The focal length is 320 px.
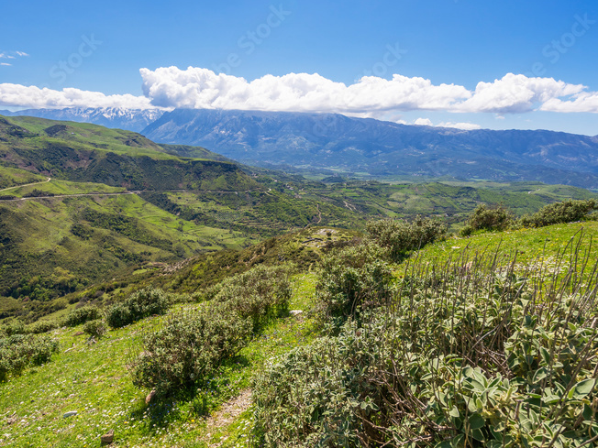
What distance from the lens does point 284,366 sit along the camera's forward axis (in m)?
9.60

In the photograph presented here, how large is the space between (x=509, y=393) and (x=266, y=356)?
41.2 feet

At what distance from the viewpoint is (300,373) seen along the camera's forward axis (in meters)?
9.14

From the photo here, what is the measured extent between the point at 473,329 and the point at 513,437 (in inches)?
88.0

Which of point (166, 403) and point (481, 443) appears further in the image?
point (166, 403)

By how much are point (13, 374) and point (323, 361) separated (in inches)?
810

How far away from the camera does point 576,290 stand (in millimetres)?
5498

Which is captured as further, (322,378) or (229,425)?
(229,425)

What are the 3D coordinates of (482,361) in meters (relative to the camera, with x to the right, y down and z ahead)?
(2.99, 2.32, 5.12)

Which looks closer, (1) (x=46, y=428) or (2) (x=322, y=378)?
(2) (x=322, y=378)

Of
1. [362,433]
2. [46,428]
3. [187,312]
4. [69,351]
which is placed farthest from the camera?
[69,351]

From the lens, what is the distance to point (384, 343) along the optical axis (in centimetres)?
615

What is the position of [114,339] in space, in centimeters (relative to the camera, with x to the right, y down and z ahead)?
(-1335, 859, 2177)

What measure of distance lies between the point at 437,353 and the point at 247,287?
1607 centimetres

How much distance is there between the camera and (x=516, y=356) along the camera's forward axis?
4.35 m

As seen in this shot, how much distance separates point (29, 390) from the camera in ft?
50.5

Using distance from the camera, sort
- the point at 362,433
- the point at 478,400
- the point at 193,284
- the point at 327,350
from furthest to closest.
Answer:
the point at 193,284
the point at 327,350
the point at 362,433
the point at 478,400

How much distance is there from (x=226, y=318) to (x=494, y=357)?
1350cm

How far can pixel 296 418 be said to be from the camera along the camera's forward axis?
729 cm

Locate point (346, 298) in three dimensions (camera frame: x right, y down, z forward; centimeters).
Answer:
(217, 368, 1467)

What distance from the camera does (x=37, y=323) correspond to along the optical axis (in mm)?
32620

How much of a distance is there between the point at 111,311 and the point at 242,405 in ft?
62.2

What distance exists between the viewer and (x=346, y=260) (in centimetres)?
1865
